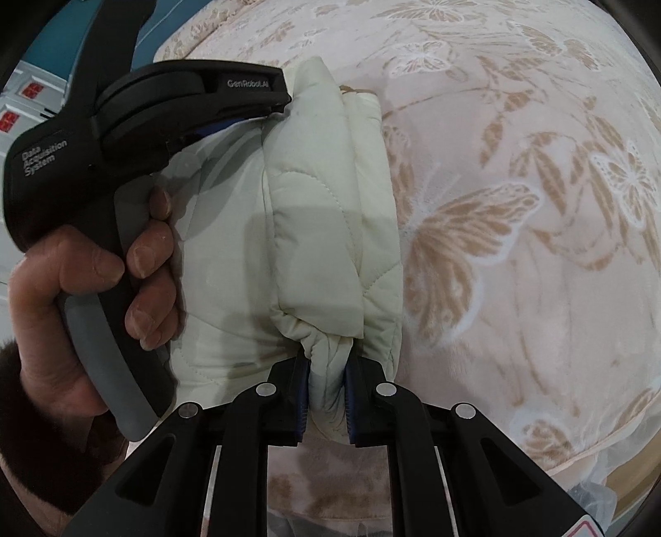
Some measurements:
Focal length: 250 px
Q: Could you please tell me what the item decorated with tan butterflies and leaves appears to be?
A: It appears to be a pale pink fabric covering, such as a tablecloth.
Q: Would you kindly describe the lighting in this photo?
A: Rather dim, with darker edges
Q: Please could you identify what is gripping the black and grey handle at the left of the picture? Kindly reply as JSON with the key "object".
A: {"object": "human hand"}
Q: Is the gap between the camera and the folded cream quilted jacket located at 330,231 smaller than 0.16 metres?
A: yes
